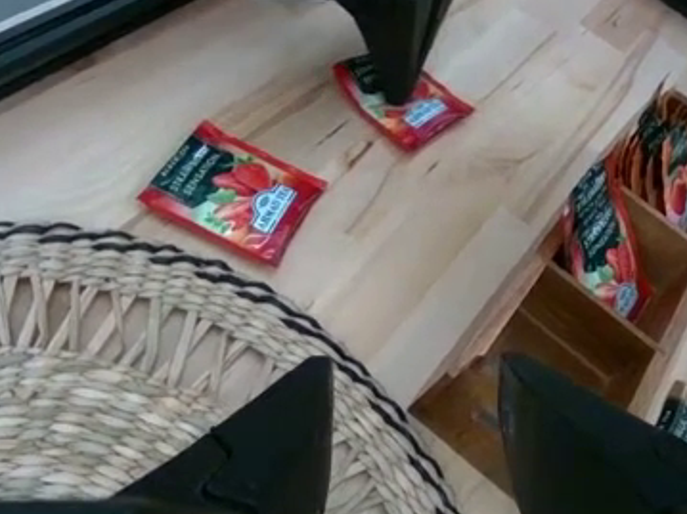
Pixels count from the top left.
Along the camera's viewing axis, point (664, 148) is 323 mm out.
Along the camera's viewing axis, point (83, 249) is 281 mm out.
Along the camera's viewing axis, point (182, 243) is 299 mm out.
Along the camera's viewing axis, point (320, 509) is 89 mm out.
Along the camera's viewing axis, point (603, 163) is 308 mm out.
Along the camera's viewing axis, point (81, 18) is 339 mm out.
